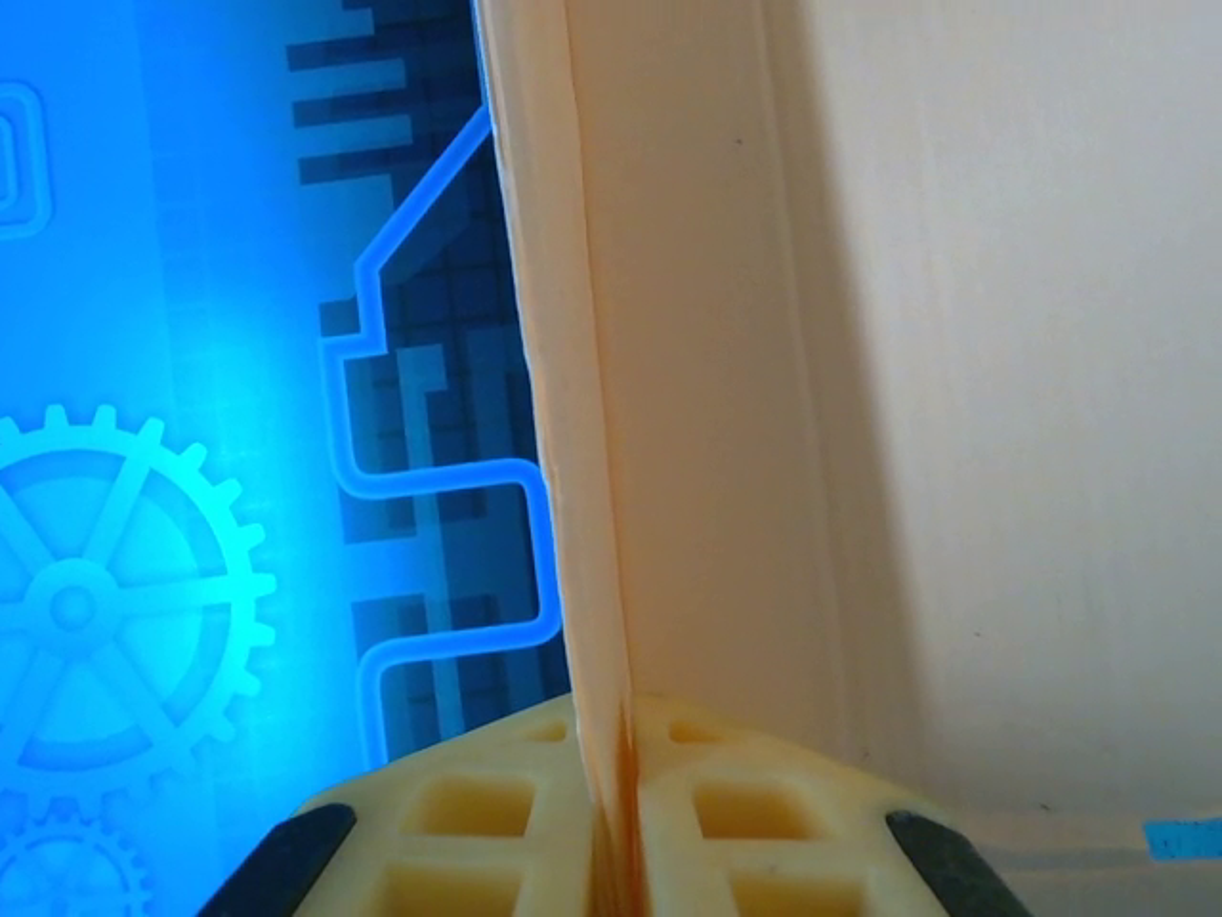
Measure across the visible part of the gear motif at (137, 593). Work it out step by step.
Real span ~ 25.3 cm
Edge pixels: (137, 432), (137, 789)
Apparent span = 789 - 432 = 357 px
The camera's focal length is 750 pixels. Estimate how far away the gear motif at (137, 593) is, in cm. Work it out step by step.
Distance = focal length * real span / apparent span = 750 * 25.3 / 357 = 53.2 cm
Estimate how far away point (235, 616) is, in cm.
52.4
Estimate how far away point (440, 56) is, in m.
0.543
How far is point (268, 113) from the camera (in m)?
0.541
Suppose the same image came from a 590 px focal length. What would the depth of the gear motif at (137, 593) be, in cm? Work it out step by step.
Distance = focal length * real span / apparent span = 590 * 25.3 / 357 = 41.8 cm
